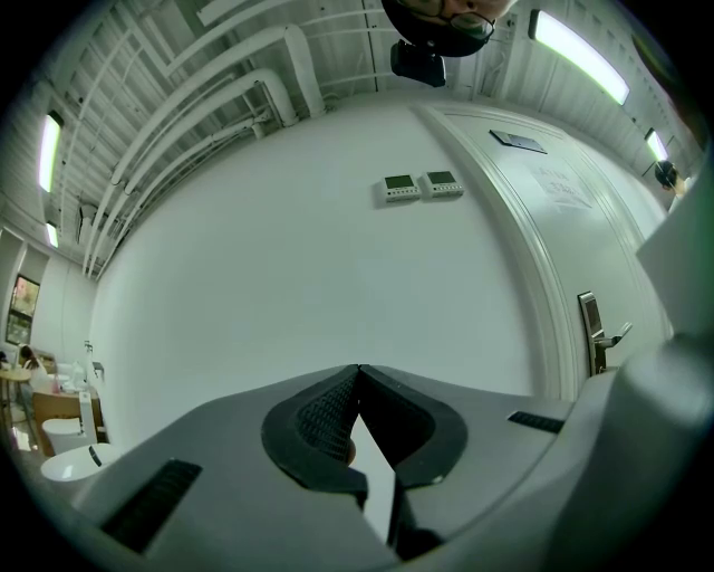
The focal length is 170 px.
nearer of point (276, 205) and point (376, 248):
Point (376, 248)
point (376, 248) to point (276, 377) straight line:
33 cm
far object point (241, 362) vs point (282, 167):
Point (282, 167)
viewer distance to point (297, 261):
36 cm
